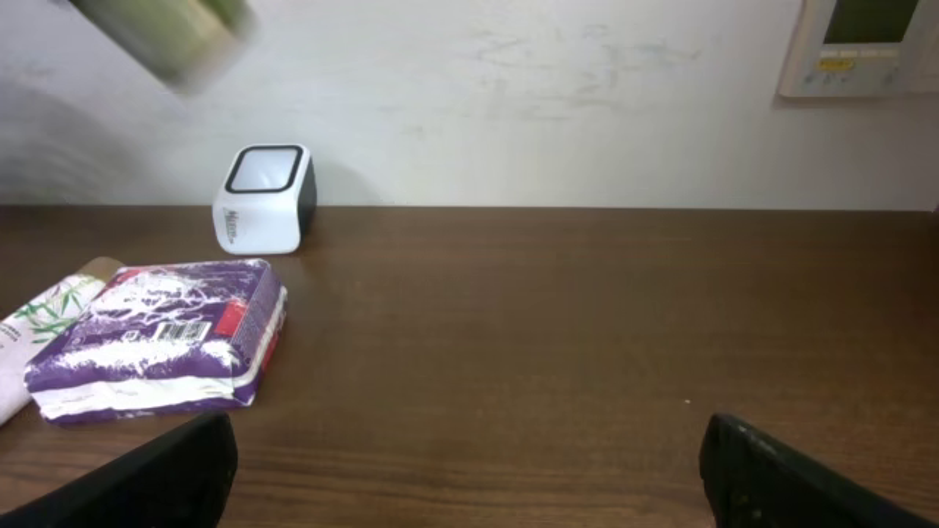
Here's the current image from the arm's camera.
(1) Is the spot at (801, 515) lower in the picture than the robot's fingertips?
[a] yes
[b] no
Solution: a
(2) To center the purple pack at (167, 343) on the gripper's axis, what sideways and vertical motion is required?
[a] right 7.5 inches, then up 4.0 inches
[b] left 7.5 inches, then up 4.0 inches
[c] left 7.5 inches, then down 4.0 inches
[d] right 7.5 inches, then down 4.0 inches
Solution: c
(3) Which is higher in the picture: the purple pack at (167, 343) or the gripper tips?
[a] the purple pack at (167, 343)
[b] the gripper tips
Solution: a
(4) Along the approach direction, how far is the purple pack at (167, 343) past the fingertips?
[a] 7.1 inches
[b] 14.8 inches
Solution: a
